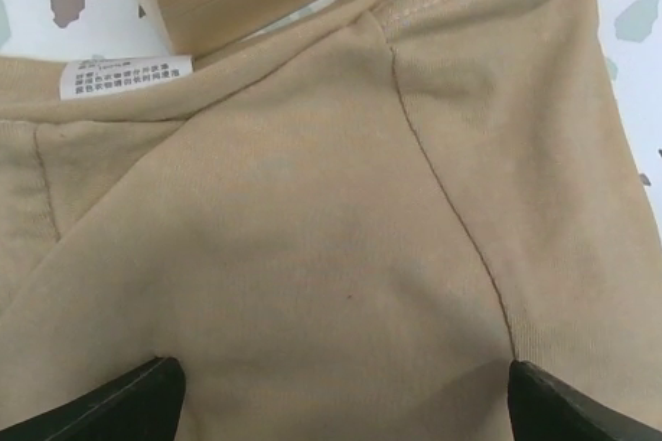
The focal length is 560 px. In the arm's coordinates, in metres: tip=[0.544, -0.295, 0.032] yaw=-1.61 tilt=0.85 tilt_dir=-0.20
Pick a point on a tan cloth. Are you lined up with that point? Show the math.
Tan cloth: at (385, 202)
Going straight down, the gripper lands at: (340, 367)
Offset right in the picture ≈ 0.013 m
Offset up in the picture ≈ 0.045 m
Picture right, in the arm's axes = (cos(yaw), sin(yaw)) = (cos(-1.61), sin(-1.61)) = (-0.039, -0.999)
Picture up, in the arm's axes = (-sin(yaw), cos(yaw)) = (0.999, -0.039)
Move = offset right × picture right + offset up × picture up = 0.013 × (-0.039, -0.999) + 0.045 × (0.999, -0.039) = (0.044, -0.015) m
New position = tip + move = (0.544, -0.295) + (0.044, -0.015) = (0.588, -0.310) m
Distance to move = √(0.044² + (-0.015)²) = 0.046 m
Lined up (within 0.02 m)? 0.046 ≥ 0.02, so no
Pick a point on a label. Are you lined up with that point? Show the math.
Label: at (84, 78)
Going straight down, the gripper lands at: (340, 367)
Offset right in the picture ≈ -0.064 m
Offset up in the picture ≈ 0.074 m
Picture right, in the arm's axes = (cos(yaw), sin(yaw)) = (cos(-1.61), sin(-1.61)) = (-0.039, -0.999)
Picture up, in the arm's axes = (-sin(yaw), cos(yaw)) = (0.999, -0.039)
Move = offset right × picture right + offset up × picture up = -0.064 × (-0.039, -0.999) + 0.074 × (0.999, -0.039) = (0.076, 0.061) m
New position = tip + move = (0.544, -0.295) + (0.076, 0.061) = (0.620, -0.234) m
Distance to move = √(0.076² + 0.061²) = 0.097 m
Lined up (within 0.02 m)? 0.097 ≥ 0.02, so no
